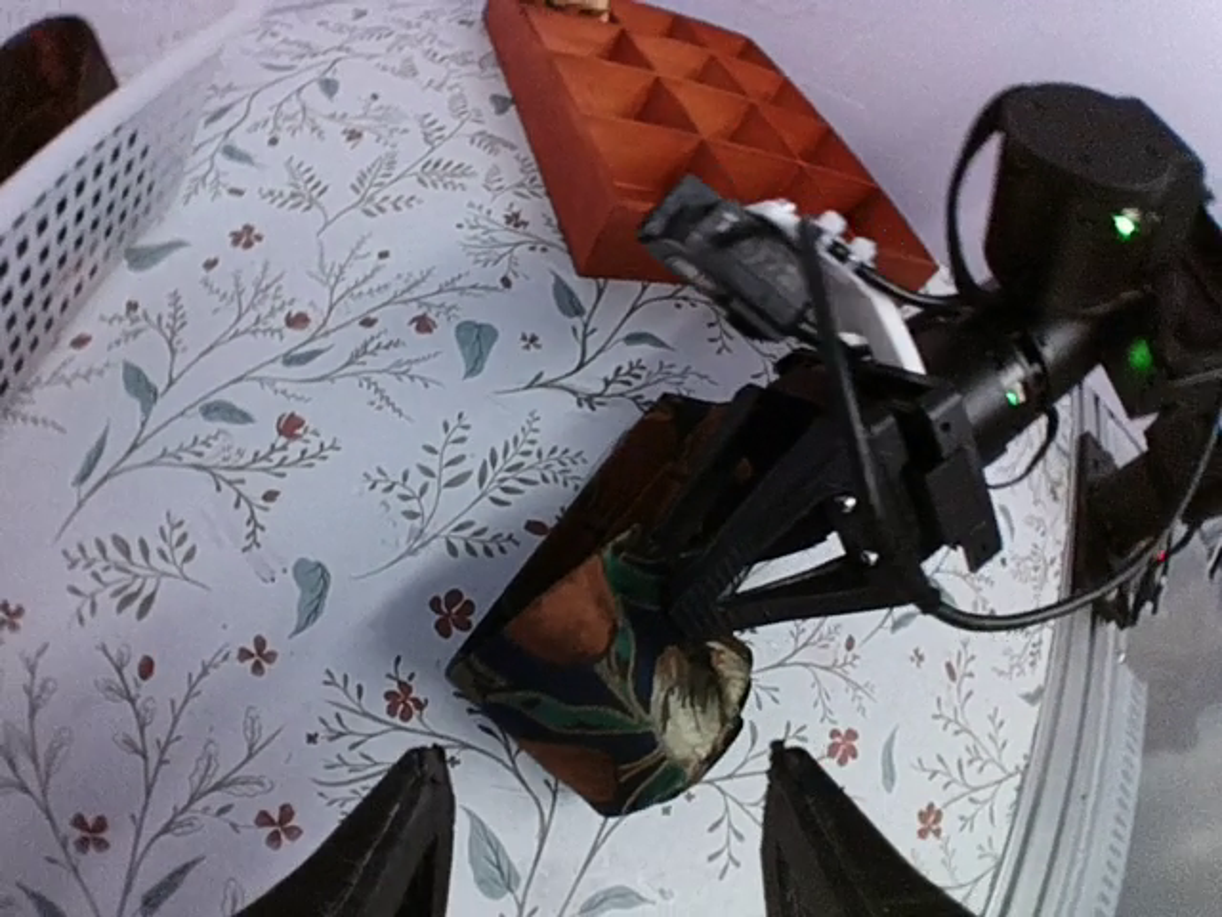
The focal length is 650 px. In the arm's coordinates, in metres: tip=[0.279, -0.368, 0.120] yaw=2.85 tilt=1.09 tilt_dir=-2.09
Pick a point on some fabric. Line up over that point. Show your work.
Fabric: pixel (575, 663)
Going straight down, the gripper lands at: (466, 806)
Offset right in the picture: about 0.016 m
Offset up in the picture: about 0.037 m
Picture right, in the arm's axes = (cos(yaw), sin(yaw)) = (cos(2.85), sin(2.85)) = (-0.958, 0.287)
Picture up, in the arm's axes = (-sin(yaw), cos(yaw)) = (-0.287, -0.958)
Move = offset right * picture right + offset up * picture up = 0.016 * (-0.958, 0.287) + 0.037 * (-0.287, -0.958) = (-0.026, -0.031) m
New position = tip + move = (0.279, -0.368) + (-0.026, -0.031) = (0.253, -0.399) m
Length of the move = sqrt((-0.026)^2 + (-0.031)^2) = 0.040 m
Lined up to begin with (within 0.02 m)? 0.040 >= 0.02, so no
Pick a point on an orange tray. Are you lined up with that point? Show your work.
Orange tray: pixel (652, 96)
Going straight down, the gripper lands at: (466, 806)
Offset right in the picture: about 0.067 m
Offset up in the picture: about 0.427 m
Picture right, in the arm's axes = (cos(yaw), sin(yaw)) = (cos(2.85), sin(2.85)) = (-0.958, 0.287)
Picture up, in the arm's axes = (-sin(yaw), cos(yaw)) = (-0.287, -0.958)
Move = offset right * picture right + offset up * picture up = 0.067 * (-0.958, 0.287) + 0.427 * (-0.287, -0.958) = (-0.187, -0.390) m
New position = tip + move = (0.279, -0.368) + (-0.187, -0.390) = (0.092, -0.758) m
Length of the move = sqrt((-0.187)^2 + (-0.390)^2) = 0.433 m
Lined up (within 0.02 m)? 0.433 >= 0.02, so no
